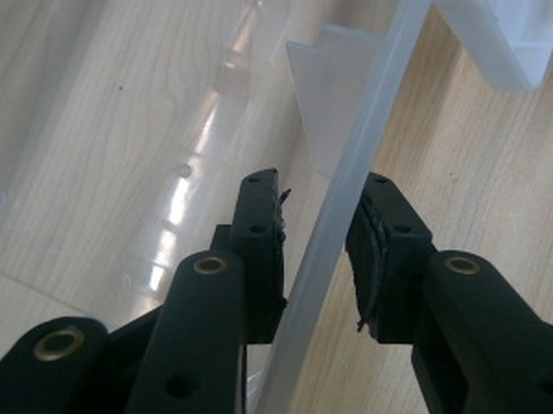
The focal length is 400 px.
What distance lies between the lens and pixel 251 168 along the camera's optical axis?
172 millimetres

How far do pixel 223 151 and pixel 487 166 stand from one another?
0.109 m

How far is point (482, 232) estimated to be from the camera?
0.154 m

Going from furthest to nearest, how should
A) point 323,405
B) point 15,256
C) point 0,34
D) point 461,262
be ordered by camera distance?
1. point 0,34
2. point 15,256
3. point 323,405
4. point 461,262

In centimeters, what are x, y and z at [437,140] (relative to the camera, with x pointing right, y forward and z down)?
(6.6, 16.2, -2.7)

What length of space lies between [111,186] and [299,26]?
0.110m

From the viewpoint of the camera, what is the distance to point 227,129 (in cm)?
17.6

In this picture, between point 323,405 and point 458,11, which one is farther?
point 323,405

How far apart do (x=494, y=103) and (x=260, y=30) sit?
0.106 meters

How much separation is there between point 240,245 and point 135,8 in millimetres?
164

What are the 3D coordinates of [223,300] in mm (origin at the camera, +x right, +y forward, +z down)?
(-9, 67, 16)

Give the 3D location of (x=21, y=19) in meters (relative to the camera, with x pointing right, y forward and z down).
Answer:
(-0.126, 0.200, -0.093)

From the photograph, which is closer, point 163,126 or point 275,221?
point 275,221

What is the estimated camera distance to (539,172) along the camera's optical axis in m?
0.155

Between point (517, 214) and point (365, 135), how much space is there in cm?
10.8

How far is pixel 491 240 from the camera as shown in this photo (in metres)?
0.153

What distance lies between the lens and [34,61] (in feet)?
0.640

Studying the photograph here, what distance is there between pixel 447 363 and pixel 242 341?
37 millimetres

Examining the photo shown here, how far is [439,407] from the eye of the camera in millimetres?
67

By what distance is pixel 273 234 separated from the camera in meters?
0.082

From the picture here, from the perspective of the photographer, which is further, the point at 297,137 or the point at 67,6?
the point at 67,6

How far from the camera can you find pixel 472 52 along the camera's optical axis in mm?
100

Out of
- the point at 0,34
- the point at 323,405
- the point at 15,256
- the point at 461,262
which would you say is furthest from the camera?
the point at 0,34
